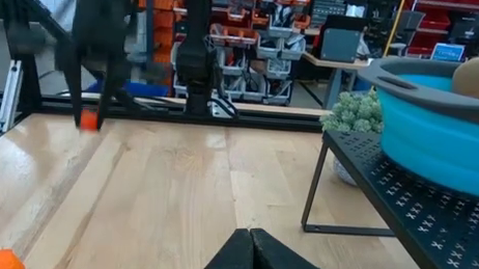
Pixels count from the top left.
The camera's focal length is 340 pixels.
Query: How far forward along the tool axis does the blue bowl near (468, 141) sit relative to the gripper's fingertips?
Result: 13 centimetres.
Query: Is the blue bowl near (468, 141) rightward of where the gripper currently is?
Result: Yes.
